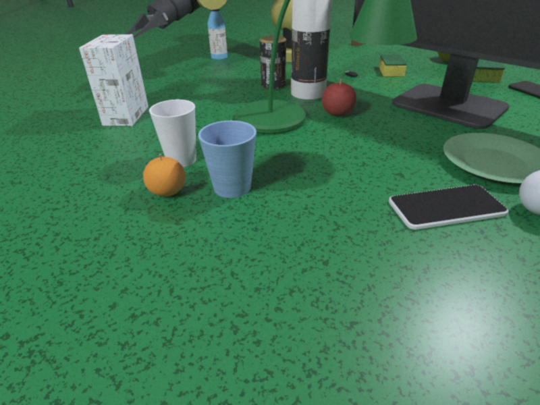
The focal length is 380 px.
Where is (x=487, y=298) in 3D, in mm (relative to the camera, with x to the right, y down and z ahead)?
(249, 110, 440)

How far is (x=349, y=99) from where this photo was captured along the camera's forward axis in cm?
81.4

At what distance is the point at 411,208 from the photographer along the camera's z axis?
56.7cm

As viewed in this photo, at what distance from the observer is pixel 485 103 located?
2.870 ft

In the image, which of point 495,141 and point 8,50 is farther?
point 8,50

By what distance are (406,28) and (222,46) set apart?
77.6 centimetres

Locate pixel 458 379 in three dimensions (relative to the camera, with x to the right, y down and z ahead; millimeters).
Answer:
(179, 168, 363)

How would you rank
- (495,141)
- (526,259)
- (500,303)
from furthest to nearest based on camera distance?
(495,141)
(526,259)
(500,303)

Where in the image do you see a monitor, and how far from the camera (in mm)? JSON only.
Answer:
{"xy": [466, 45], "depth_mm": 808}

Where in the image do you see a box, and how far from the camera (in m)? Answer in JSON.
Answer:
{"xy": [115, 78], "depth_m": 0.779}

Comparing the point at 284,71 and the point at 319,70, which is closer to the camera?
the point at 319,70

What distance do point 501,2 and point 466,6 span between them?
0.065 meters

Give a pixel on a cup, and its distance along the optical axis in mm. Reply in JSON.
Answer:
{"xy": [229, 158], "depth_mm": 559}

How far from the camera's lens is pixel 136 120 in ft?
2.824

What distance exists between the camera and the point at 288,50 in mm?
1180

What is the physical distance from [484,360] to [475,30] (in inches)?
26.85

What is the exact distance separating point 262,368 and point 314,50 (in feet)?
2.370

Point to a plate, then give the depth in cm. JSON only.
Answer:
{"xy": [493, 156], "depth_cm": 69.3}

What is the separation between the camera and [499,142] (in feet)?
2.360

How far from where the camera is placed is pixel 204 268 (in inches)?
19.20

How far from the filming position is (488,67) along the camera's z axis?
0.994 metres
